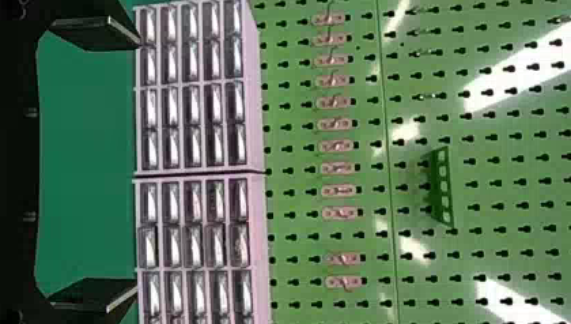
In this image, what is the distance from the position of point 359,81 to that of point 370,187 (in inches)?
9.48

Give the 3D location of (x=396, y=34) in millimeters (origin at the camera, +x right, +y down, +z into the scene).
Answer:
(253, -290, 668)

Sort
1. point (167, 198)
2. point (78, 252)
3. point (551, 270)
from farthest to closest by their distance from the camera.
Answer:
point (551, 270), point (167, 198), point (78, 252)

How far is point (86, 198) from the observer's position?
0.446 meters

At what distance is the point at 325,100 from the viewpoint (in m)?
0.670

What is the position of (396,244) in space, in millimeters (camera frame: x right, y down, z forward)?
(241, 179, 634)

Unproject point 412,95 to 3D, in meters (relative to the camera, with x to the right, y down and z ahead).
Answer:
(0.283, -0.147, 0.652)

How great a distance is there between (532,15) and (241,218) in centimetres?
75.7

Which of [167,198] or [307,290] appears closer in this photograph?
[167,198]

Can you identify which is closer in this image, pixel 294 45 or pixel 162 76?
pixel 162 76

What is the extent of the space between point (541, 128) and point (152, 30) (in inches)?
32.37

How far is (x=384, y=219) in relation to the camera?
64.0cm

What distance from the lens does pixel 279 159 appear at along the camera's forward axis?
2.203ft

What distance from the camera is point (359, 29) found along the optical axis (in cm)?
67.4

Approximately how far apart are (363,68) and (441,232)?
15.65 inches

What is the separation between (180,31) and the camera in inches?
21.64

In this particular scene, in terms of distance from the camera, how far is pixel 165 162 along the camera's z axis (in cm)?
54.0

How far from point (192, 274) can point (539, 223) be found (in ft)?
2.323

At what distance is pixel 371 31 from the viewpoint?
0.671 m

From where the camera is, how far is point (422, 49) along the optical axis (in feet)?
2.158

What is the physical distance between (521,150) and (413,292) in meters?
0.381

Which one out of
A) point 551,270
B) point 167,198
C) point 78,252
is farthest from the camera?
point 551,270
